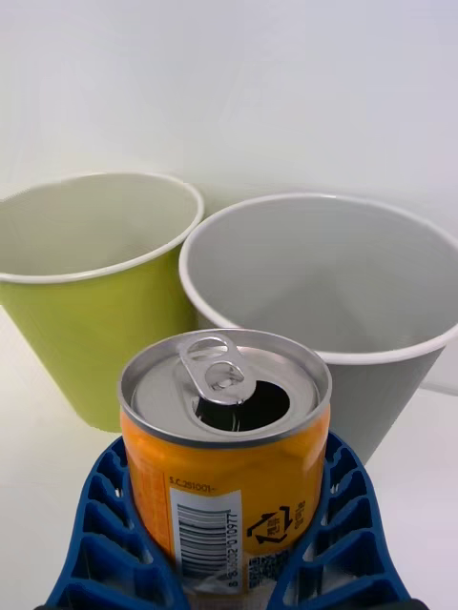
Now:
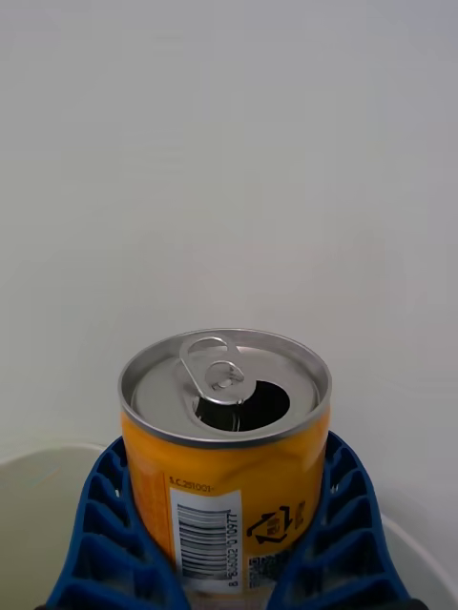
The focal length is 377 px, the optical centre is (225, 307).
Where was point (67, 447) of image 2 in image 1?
[122, 171]
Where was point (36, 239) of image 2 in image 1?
out of view
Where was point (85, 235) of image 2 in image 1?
out of view
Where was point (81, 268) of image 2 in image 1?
out of view
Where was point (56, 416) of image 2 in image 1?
[114, 141]
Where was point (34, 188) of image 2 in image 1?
out of view
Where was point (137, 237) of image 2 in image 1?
out of view
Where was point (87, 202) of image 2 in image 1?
out of view
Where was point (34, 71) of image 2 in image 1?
out of view
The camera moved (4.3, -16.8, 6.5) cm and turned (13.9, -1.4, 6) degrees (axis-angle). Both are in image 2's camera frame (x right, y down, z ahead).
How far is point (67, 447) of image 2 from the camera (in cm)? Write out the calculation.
Same point in image 1: (122, 171)
Lens distortion: small
With the camera's turn undone = (122, 171) rotated by (-13.9, 1.4, -6) degrees = (129, 278)
Shift in y = 278 - 447 = -169 px
Pixels from centre = 278 - 307 = -29 px
Depth = (focal length · move down - pixels from centre · move ahead) / shift = (377 · (-16.8) - (-29) · 6.5) / (-169) = (-6333.6 - (-188.5)) / (-169) = -6145.1 / (-169) = 36.4 cm
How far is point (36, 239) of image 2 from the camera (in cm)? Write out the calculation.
Same point in image 1: out of view, so can't triangulate
Depth by eye ≈ 29.9 cm
